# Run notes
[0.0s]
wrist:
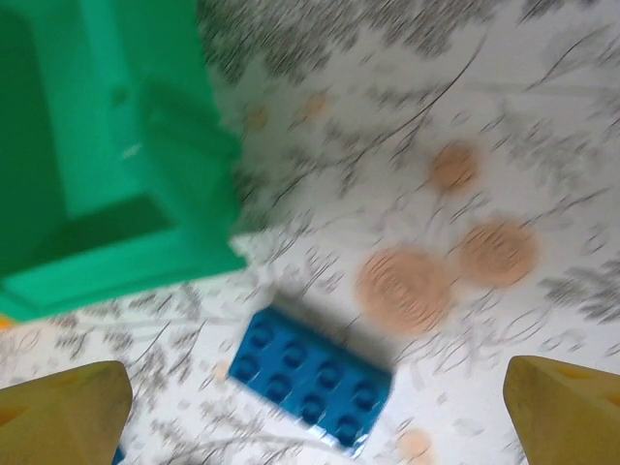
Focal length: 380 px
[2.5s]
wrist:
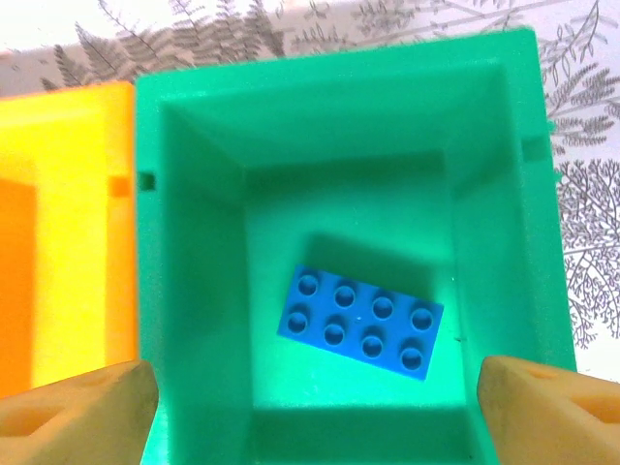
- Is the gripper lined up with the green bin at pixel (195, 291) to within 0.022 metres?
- No.
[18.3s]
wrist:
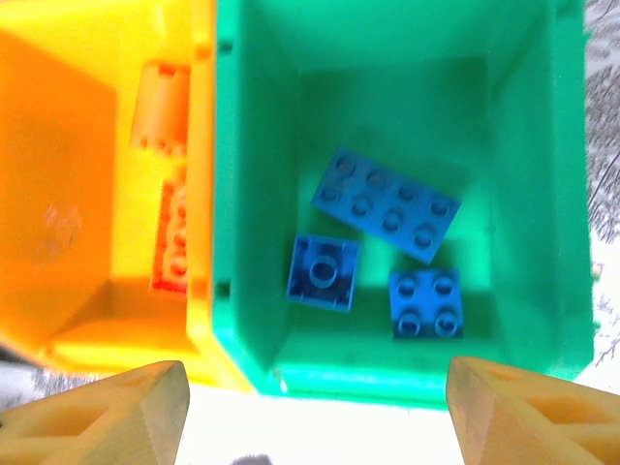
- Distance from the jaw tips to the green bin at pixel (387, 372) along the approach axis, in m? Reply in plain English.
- Ignoring sideways offset, the green bin at pixel (387, 372) is ahead of the fingertips along the gripper's axis by 0.045 metres.
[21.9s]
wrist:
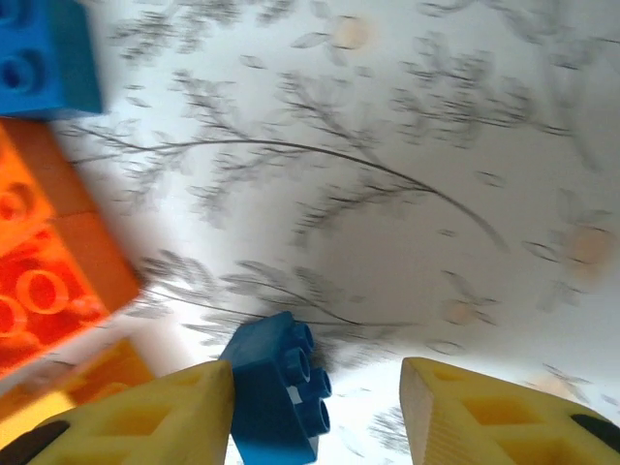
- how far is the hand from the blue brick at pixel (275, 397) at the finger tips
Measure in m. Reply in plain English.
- The gap between the jaw tips and the blue brick at pixel (275, 397) is about 0.013 metres.
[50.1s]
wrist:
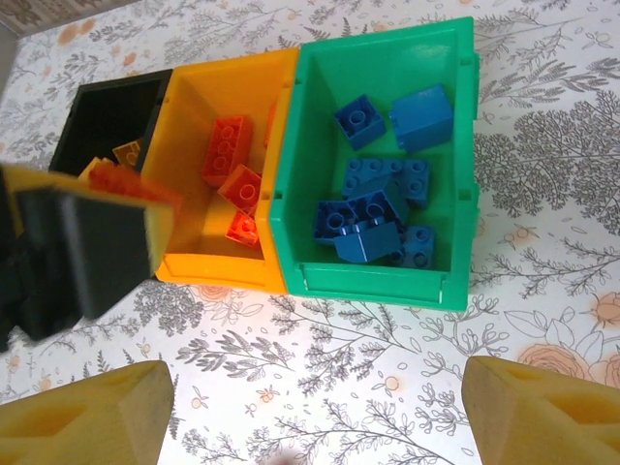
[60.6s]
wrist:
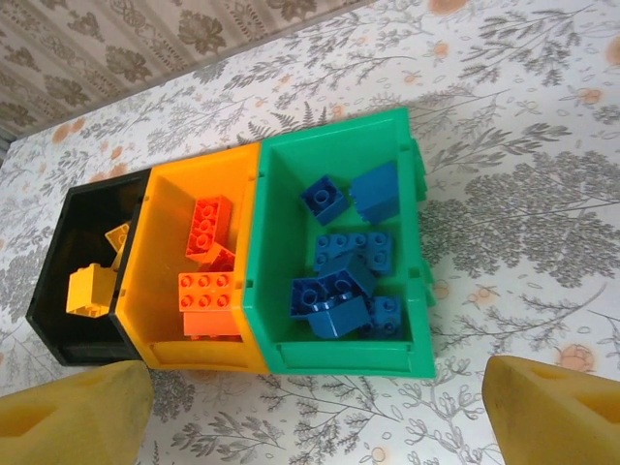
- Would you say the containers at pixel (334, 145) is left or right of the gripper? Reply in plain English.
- Compared with the jaws, the containers at pixel (334, 145) are off to the right.
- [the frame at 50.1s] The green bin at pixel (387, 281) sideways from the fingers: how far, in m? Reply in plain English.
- The side offset from the fingertips to the green bin at pixel (387, 281) works out to 0.047 metres right.
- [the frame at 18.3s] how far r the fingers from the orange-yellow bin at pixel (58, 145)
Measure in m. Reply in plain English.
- The orange-yellow bin at pixel (58, 145) is located 0.191 metres from the end effector's fingertips.
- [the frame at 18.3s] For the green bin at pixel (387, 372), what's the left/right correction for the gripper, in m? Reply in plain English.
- The left-right offset of the green bin at pixel (387, 372) with respect to the end effector is 0.030 metres right.
